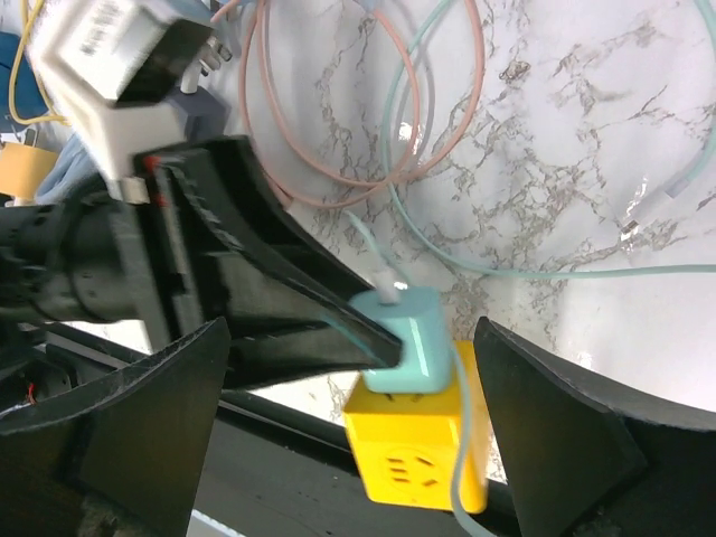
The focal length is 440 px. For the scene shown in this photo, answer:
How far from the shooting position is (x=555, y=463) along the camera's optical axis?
9.0cm

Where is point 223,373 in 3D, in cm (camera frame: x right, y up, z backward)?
(-4.4, -3.4, -14.5)

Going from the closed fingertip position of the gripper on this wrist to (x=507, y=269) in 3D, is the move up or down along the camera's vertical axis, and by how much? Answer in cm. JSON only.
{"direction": "up", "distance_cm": 2.1}

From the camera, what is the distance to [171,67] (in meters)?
0.168

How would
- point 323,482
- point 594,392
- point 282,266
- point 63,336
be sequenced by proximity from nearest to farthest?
point 594,392
point 282,266
point 323,482
point 63,336

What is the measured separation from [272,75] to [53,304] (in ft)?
0.549

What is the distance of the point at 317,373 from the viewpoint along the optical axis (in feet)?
0.639

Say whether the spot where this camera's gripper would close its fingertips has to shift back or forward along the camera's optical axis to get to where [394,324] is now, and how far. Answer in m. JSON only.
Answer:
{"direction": "forward", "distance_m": 0.039}

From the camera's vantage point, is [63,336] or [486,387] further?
[63,336]

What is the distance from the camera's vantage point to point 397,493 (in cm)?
21.3

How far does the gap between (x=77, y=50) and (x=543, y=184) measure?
197mm

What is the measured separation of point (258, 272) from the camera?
0.176 m

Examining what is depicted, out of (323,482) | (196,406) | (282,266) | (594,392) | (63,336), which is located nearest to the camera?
(594,392)

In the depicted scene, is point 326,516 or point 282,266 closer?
point 282,266

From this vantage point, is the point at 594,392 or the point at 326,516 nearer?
the point at 594,392

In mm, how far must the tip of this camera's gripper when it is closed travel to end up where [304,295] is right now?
37

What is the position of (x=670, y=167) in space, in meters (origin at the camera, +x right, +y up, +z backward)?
(0.133, 0.043, -0.183)

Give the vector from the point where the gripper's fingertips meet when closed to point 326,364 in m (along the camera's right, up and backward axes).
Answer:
(-0.011, -0.021, -0.043)

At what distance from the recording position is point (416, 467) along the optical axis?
0.202 metres

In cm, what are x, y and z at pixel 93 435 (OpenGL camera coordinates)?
(-4.5, -2.8, -7.4)

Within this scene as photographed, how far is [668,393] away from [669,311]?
0.137 feet

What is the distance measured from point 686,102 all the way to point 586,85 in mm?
38

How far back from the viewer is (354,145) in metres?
0.245

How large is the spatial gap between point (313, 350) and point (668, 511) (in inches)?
5.63

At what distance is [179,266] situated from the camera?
6.45 inches

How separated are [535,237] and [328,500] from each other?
9.78 inches

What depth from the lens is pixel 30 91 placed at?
0.342m
